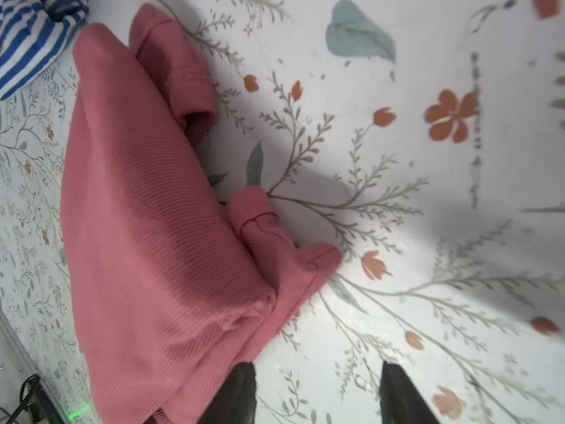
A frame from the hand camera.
Prompt: Sighting down the gripper, is the red-pink cloth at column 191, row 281 within 3 centimeters of that line?
Response: No.

Prompt: fingertips to the red-pink cloth, forward component along the approach axis only?
Response: 3.4 centimeters.

